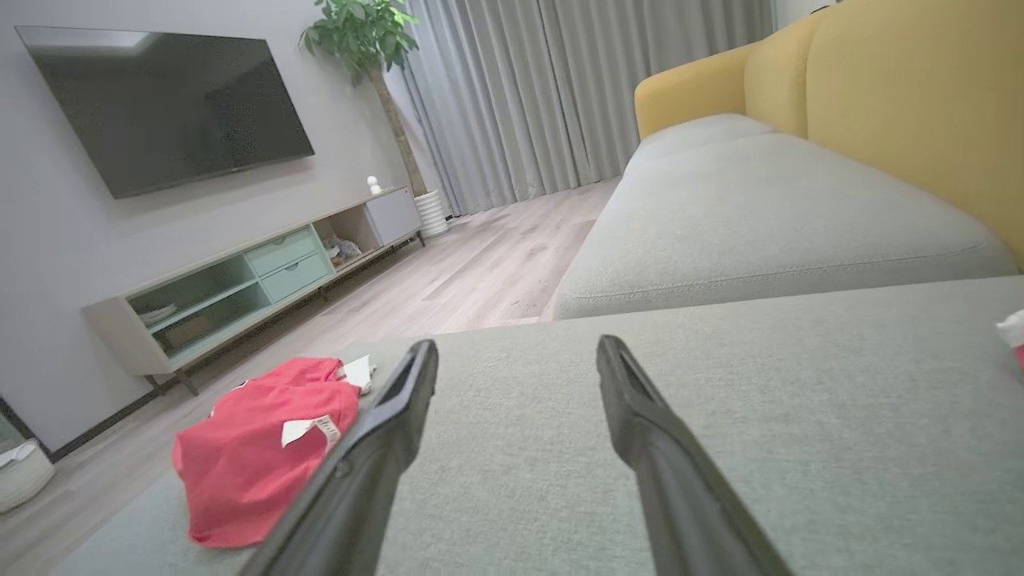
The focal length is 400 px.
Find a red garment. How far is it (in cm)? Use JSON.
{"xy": [255, 447], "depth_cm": 29.5}
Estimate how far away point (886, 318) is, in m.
0.283
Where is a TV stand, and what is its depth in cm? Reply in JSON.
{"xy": [241, 296], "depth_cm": 205.2}
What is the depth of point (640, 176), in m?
1.175
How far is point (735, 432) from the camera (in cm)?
22.5
